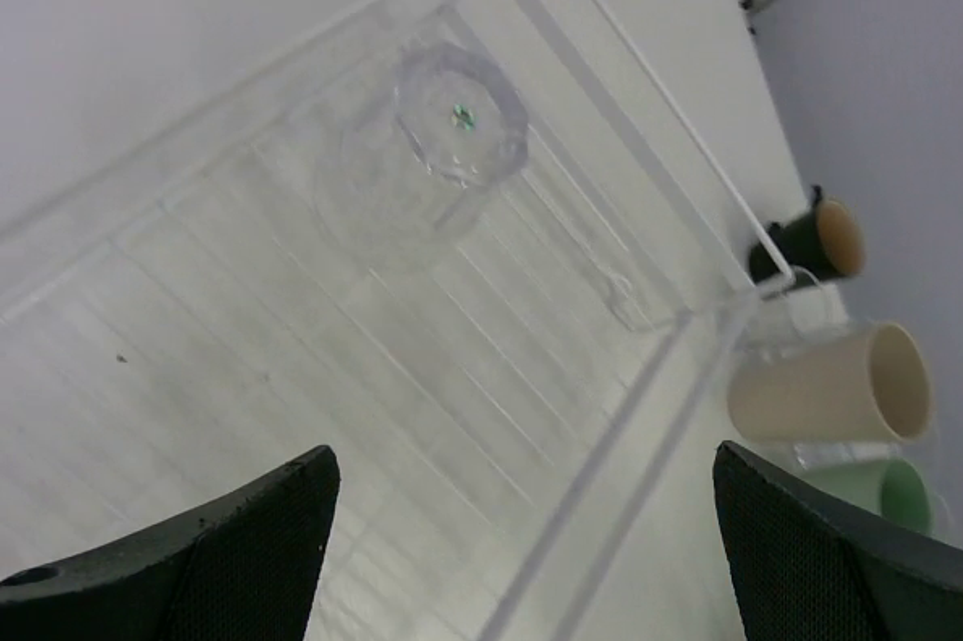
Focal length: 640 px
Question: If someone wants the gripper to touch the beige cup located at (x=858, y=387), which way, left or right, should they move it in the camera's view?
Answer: Right.

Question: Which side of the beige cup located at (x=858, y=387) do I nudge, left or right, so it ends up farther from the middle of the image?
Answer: Left.

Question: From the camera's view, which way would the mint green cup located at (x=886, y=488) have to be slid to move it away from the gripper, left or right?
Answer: Right.

